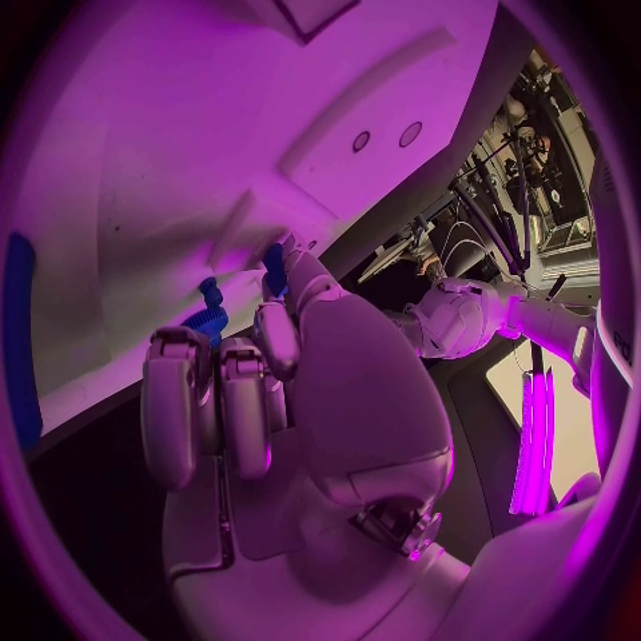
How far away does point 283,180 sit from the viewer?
8.7cm

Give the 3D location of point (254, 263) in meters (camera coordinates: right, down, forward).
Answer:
(-0.046, -0.035, 0.131)

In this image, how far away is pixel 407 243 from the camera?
4.553 ft

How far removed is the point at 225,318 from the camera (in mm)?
170

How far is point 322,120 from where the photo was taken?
0.065m

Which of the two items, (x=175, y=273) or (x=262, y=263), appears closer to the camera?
(x=175, y=273)

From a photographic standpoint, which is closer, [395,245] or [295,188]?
[295,188]

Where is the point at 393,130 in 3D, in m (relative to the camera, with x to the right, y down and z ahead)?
(0.049, -0.096, 0.083)

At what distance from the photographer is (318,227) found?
0.155 meters

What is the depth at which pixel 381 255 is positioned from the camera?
1476 mm

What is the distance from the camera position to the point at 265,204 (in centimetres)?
8.9

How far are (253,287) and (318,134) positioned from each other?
0.146 m

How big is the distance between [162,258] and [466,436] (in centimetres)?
222.0

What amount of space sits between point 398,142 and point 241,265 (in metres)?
0.135

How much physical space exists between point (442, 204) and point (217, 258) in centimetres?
138.8

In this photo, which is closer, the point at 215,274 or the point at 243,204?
the point at 243,204

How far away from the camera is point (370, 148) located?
9.2 cm

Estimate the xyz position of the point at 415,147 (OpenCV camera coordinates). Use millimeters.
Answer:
(91, -124, 118)

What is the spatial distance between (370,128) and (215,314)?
167 mm

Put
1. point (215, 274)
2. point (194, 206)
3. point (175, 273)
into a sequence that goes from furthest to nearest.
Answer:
point (215, 274)
point (175, 273)
point (194, 206)

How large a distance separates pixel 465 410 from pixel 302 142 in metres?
2.380

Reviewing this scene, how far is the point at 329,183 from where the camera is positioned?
0.103 meters

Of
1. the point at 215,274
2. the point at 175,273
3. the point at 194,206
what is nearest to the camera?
the point at 194,206
